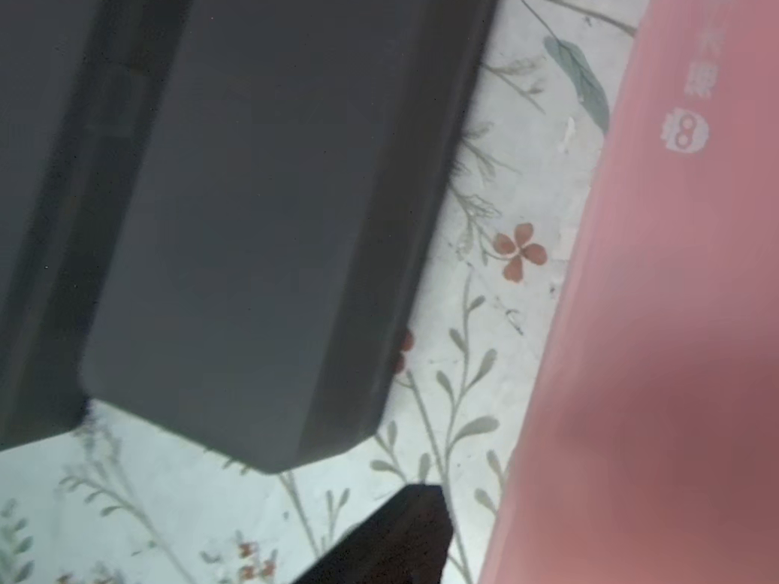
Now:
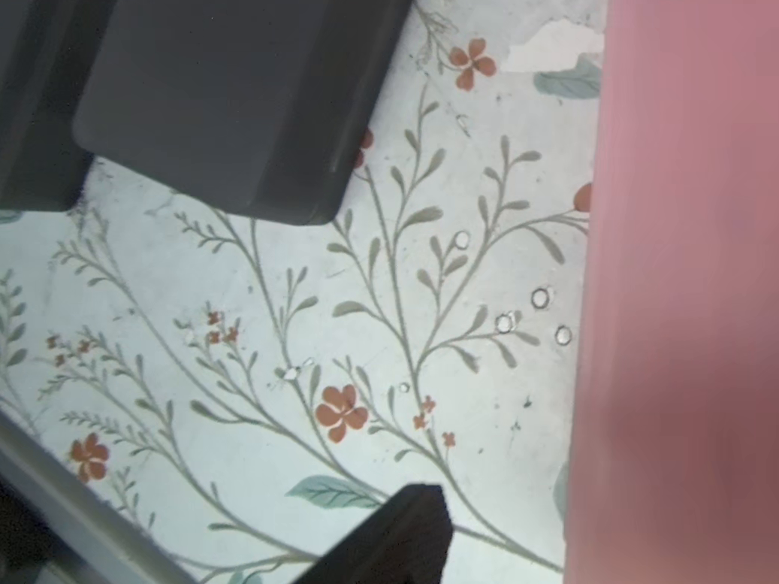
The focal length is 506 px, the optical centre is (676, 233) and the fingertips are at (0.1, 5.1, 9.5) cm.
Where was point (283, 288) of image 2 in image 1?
[323, 513]
